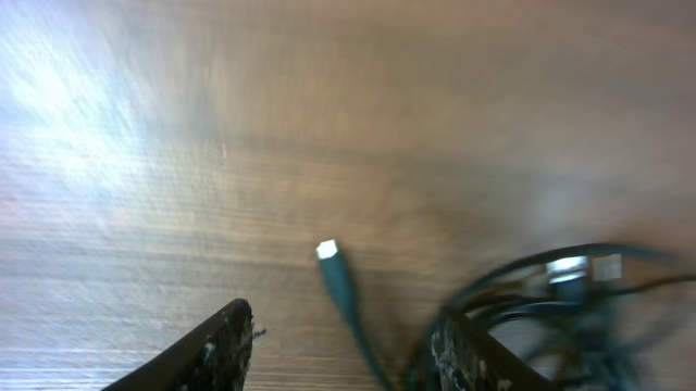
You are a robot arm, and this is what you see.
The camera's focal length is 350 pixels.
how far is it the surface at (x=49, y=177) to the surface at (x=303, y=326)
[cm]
13.0
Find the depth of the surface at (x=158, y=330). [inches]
6.3
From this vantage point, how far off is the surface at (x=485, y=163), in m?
0.180
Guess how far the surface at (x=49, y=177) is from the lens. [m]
0.150
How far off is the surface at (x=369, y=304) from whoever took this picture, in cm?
17.4
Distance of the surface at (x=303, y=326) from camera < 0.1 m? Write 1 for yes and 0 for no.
0
